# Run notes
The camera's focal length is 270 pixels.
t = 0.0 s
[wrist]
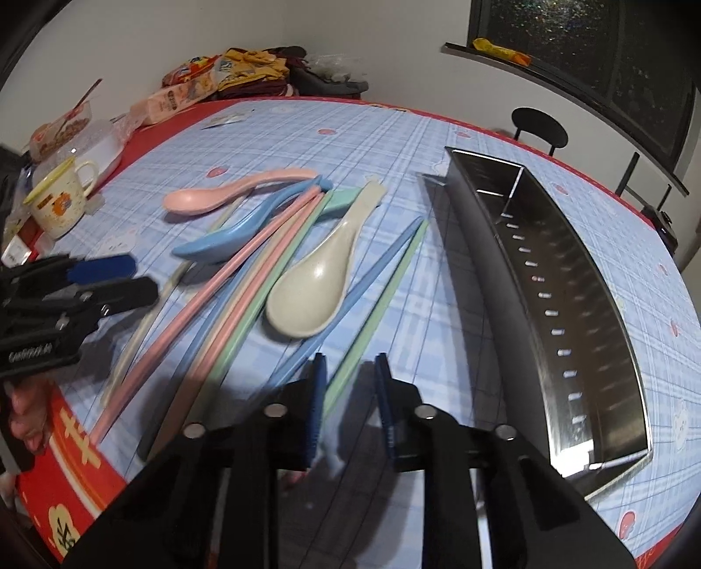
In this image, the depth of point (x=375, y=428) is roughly 0.116m.
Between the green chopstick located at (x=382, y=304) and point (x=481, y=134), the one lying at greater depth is point (x=481, y=134).
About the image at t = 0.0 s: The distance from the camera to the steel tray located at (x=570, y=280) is 0.159m.
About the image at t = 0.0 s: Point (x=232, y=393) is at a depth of 0.122m.
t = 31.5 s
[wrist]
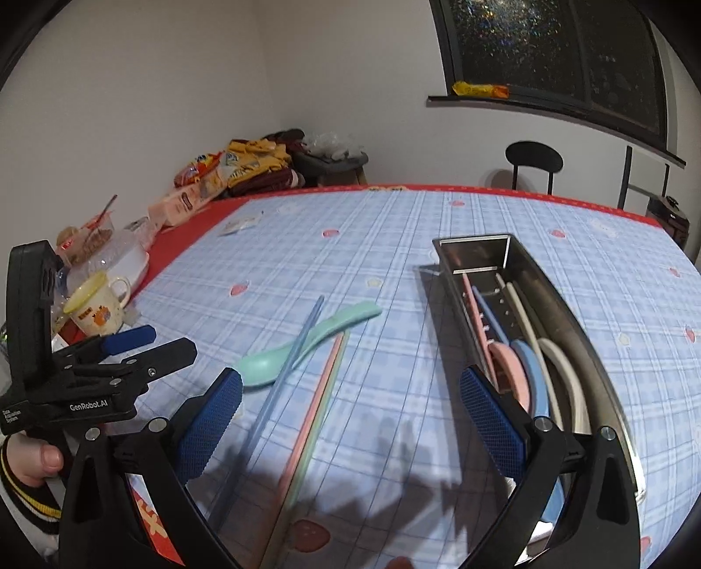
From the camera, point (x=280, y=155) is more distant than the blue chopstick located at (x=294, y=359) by 0.714m.
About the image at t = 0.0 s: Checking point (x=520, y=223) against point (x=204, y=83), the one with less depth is point (x=520, y=223).
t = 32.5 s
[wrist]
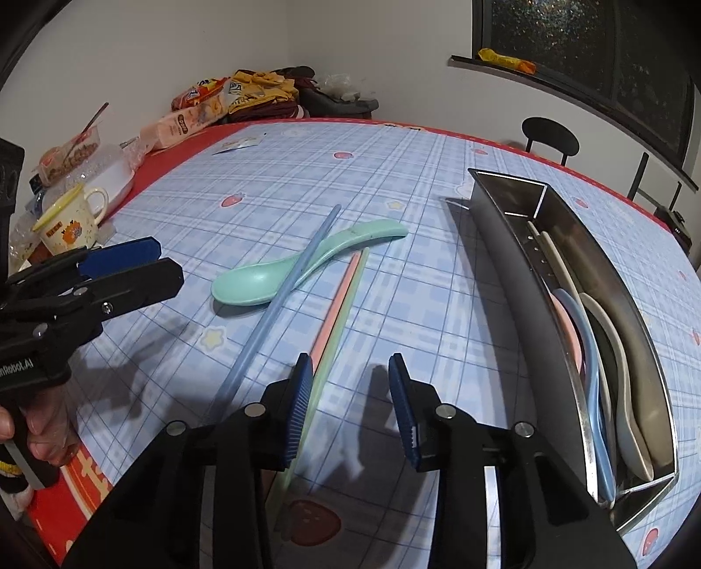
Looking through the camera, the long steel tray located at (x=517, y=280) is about 0.145m away.
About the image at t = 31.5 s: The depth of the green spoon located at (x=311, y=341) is 0.224m.
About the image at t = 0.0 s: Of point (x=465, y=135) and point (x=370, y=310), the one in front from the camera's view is point (x=370, y=310).
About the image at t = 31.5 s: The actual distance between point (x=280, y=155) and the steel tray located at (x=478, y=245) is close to 0.910m.
